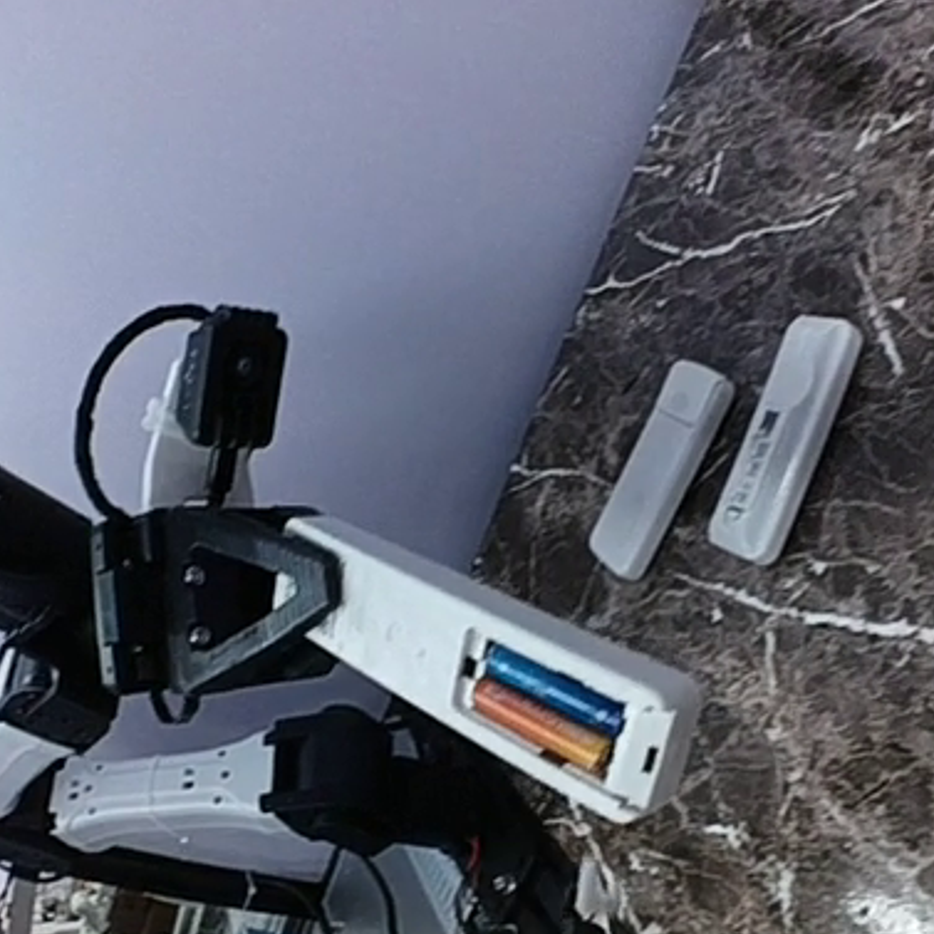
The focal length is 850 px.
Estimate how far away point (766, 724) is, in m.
0.39
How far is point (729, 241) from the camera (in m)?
0.54
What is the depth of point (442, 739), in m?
0.66
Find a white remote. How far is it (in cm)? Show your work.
Pixel: (694, 400)
Opposite edges: (612, 567), (708, 369)
Size in pixels = sqrt((708 - 612)^2 + (567 - 369)^2) = 220 px
True size ≈ 13.2 cm
Distance = focal length * true size / size in pixels = 850 * 13.2 / 220 = 51.0 cm
